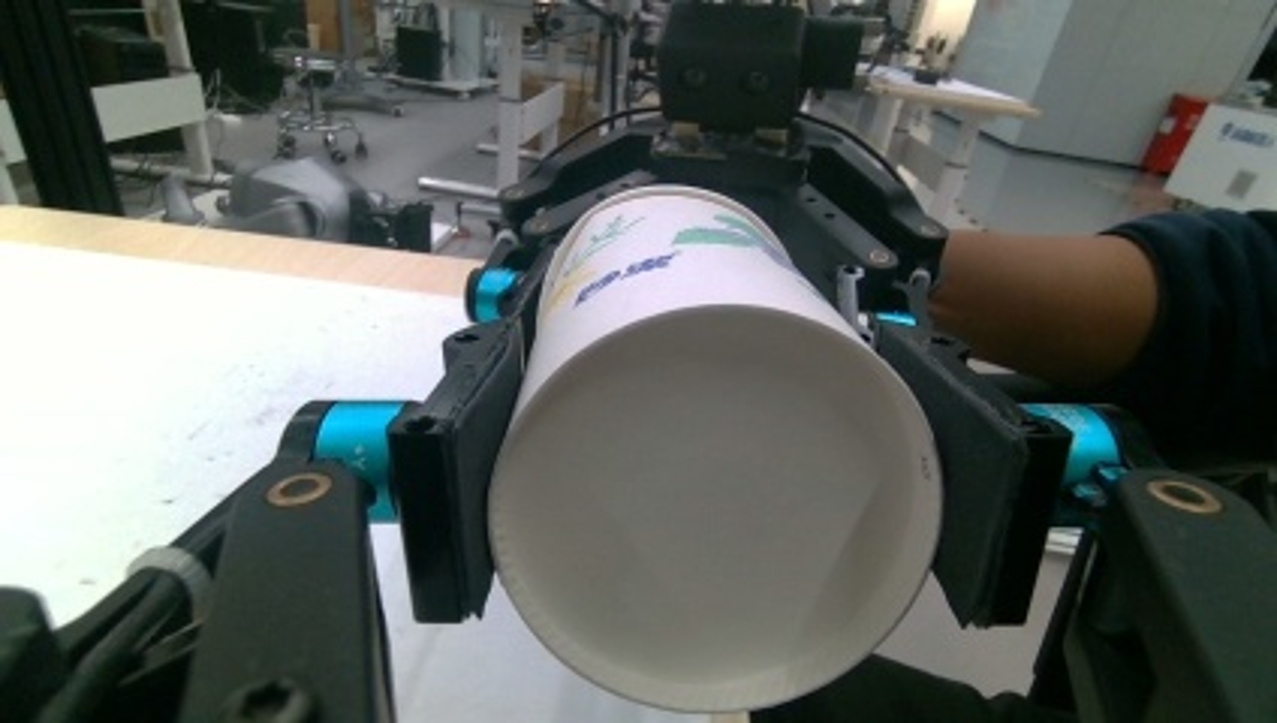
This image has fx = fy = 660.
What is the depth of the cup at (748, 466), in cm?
7.9
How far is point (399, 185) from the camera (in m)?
2.688
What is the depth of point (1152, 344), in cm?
29.4
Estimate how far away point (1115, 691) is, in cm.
6.7
